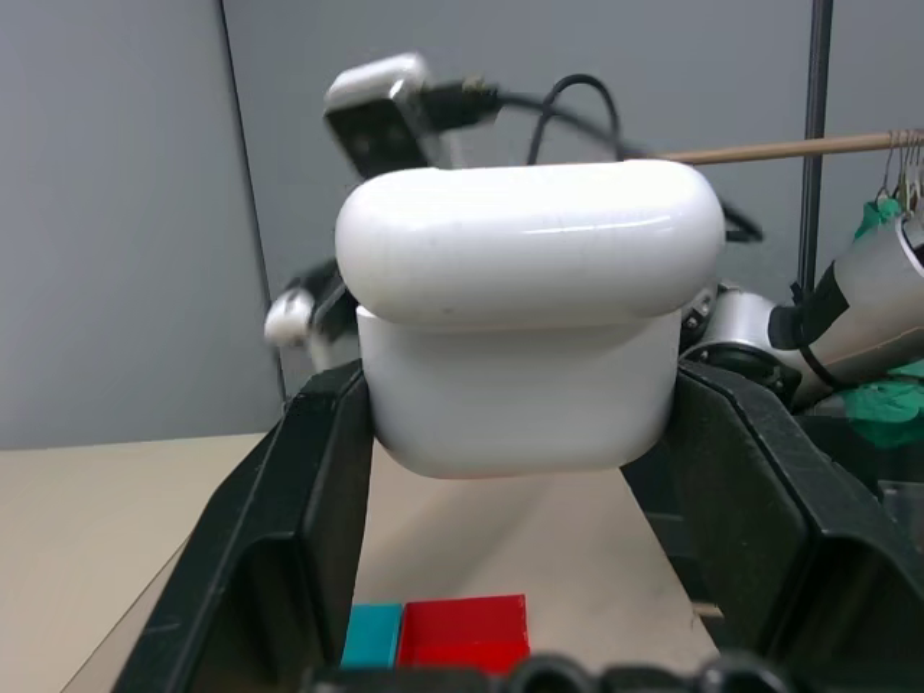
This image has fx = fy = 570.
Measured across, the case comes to 48 mm.
